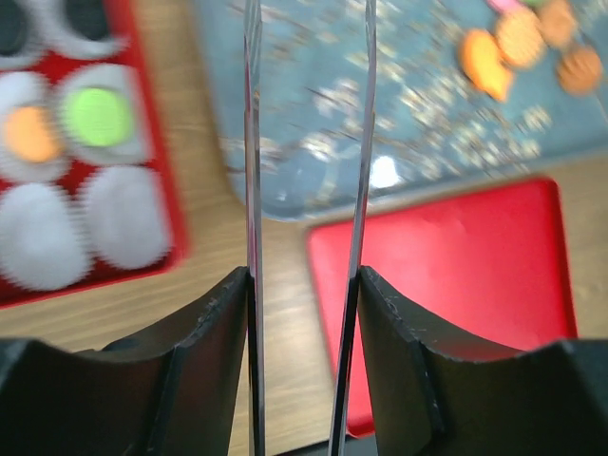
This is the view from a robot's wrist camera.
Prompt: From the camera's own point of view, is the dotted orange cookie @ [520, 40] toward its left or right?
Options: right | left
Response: right

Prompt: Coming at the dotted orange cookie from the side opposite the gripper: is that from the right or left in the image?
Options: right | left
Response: right

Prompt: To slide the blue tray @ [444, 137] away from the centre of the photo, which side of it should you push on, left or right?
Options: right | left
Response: left

